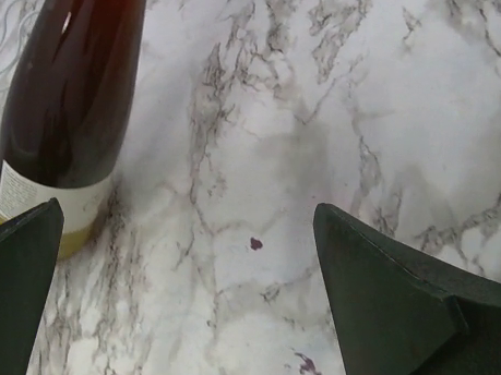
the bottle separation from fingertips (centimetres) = 11.8
